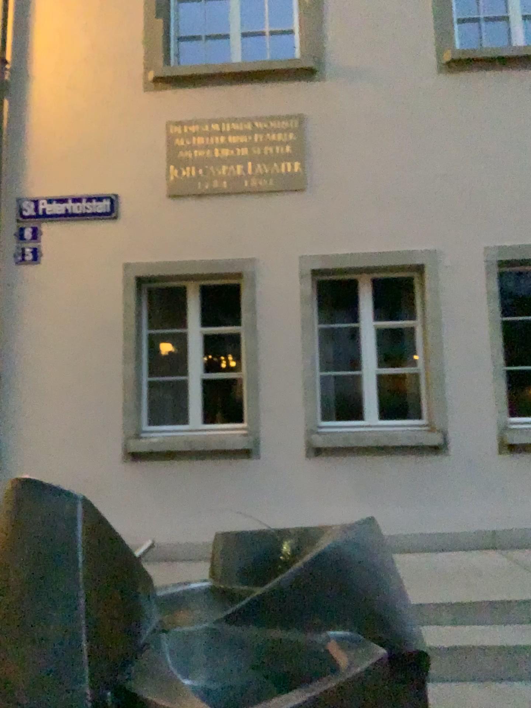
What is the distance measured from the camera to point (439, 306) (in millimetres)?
4672

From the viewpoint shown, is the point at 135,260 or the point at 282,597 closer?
the point at 282,597

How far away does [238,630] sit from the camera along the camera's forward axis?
5.15 feet

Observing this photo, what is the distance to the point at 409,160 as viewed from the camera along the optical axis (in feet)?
16.1

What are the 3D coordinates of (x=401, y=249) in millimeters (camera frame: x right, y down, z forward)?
(1091, -777, 4723)

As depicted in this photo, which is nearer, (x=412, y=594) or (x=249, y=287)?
(x=412, y=594)

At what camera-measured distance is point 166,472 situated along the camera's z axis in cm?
465

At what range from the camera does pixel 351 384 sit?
4.84 m

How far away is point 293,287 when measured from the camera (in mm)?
4773

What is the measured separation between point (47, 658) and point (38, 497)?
1.12 ft

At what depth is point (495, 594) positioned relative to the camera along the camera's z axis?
329 cm

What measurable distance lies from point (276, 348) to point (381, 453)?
3.78 ft

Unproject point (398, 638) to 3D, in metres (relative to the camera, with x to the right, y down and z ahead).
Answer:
(0.34, 0.74, 1.50)

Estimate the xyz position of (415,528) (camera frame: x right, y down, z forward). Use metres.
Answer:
(1.13, 1.37, 4.46)

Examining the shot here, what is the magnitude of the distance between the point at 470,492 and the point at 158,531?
2.40 m

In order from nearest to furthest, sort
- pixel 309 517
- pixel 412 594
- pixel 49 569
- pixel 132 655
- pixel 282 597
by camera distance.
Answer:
pixel 49 569, pixel 132 655, pixel 282 597, pixel 412 594, pixel 309 517

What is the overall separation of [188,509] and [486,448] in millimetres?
2342

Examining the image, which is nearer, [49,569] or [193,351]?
[49,569]

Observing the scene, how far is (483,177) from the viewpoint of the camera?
4.82 meters

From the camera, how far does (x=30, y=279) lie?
16.2 ft

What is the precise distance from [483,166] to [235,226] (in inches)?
82.4

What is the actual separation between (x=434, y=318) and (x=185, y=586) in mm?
3275

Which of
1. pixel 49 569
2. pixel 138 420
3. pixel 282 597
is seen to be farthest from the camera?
pixel 138 420
